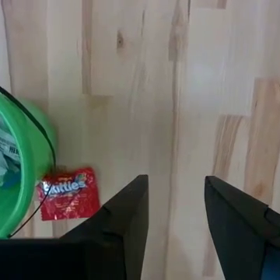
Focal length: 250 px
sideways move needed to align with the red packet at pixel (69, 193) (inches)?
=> Around 4.9 inches to the left.
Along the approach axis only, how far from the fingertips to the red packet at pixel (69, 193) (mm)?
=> Close to 197 millimeters.
